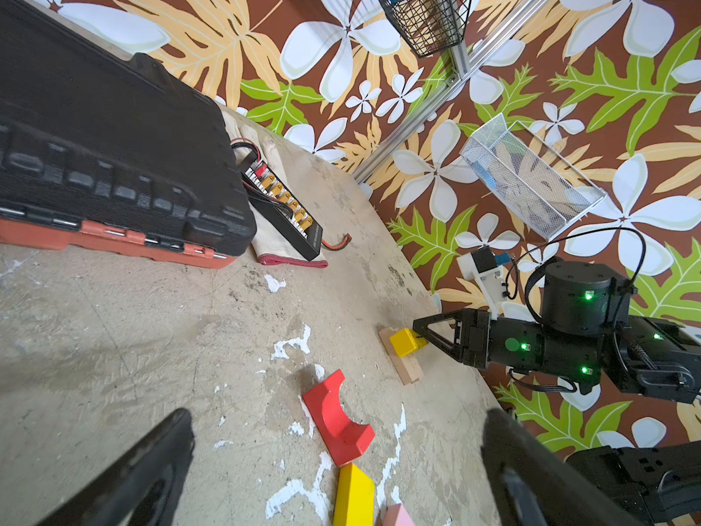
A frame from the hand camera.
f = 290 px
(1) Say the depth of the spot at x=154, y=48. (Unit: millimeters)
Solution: 398 mm
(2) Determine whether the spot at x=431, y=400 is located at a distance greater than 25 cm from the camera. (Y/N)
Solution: Y
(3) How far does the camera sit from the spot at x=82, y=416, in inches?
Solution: 5.6 in
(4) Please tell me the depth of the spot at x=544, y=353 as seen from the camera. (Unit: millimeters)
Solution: 352 mm
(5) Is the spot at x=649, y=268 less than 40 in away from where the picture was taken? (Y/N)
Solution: Y
